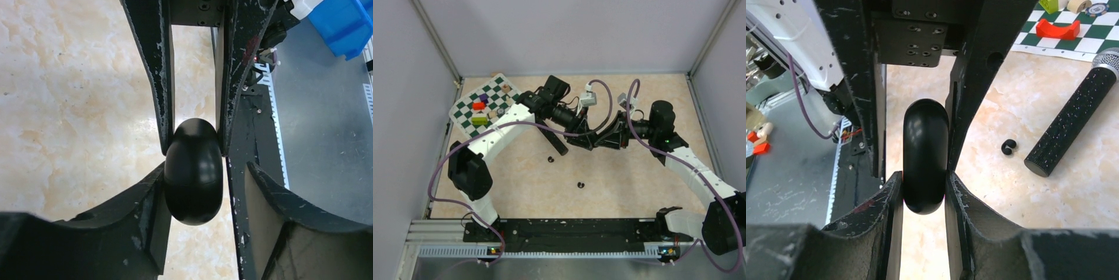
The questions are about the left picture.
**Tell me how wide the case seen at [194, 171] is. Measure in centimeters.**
2.4

